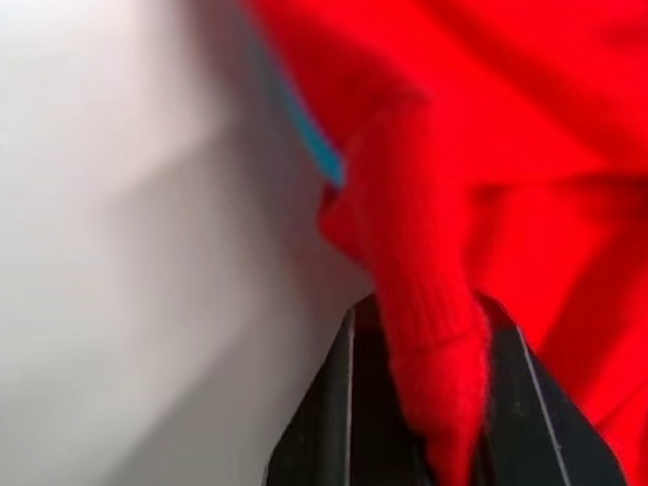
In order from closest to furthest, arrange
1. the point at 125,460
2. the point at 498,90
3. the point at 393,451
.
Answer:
the point at 393,451
the point at 125,460
the point at 498,90

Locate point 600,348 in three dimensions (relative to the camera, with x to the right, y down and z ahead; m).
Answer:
(0.050, 0.019, 0.113)

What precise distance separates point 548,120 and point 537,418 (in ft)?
0.27

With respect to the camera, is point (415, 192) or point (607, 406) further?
point (607, 406)

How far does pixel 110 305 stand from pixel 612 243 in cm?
9.4

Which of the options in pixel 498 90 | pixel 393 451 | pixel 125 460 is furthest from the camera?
pixel 498 90

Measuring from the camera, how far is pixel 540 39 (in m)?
0.13

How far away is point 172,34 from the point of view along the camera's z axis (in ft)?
0.42

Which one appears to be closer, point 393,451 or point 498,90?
point 393,451

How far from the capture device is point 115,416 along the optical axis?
3.72 inches

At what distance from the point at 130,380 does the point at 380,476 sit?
5.2cm

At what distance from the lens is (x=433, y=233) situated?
0.07 meters

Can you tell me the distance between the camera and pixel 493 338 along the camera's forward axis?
0.07 meters

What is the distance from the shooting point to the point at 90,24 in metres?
0.12

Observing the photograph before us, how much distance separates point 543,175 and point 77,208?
0.08 metres

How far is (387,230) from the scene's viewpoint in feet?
0.23

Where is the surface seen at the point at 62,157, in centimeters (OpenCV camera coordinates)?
(-4.2, -1.4, 11.0)

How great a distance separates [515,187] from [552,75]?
2.6 cm

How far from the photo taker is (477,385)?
6.2cm

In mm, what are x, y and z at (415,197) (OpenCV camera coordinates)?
(10, -5, 69)

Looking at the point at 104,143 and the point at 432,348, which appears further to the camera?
the point at 104,143

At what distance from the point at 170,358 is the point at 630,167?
9.4 cm

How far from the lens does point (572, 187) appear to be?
12.7 centimetres
